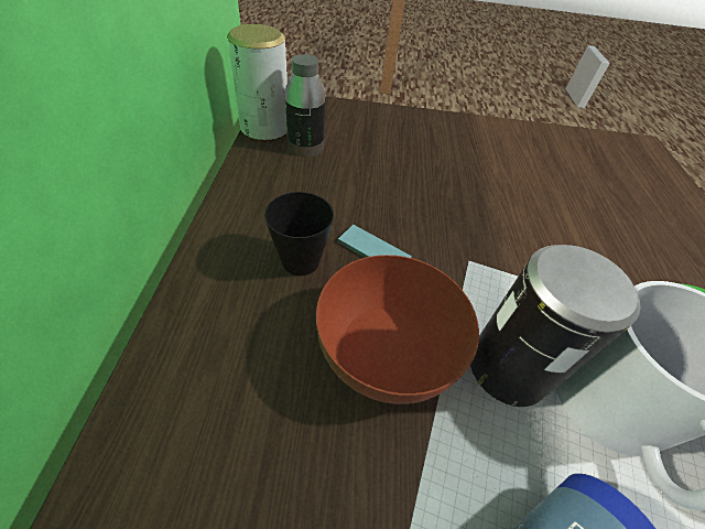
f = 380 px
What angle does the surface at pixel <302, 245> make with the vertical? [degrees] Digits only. 9
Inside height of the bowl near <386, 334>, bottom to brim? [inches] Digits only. 2
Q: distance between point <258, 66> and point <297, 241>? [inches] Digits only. 10
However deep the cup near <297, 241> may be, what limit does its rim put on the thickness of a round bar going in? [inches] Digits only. 2
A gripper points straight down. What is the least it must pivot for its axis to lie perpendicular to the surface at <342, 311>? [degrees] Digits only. 50
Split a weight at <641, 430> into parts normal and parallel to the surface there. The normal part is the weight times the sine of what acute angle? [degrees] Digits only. 1
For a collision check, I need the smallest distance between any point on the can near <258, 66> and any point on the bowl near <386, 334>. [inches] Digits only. 11
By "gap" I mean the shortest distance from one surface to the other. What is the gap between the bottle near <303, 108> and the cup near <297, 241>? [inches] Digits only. 6
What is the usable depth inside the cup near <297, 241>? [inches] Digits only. 2
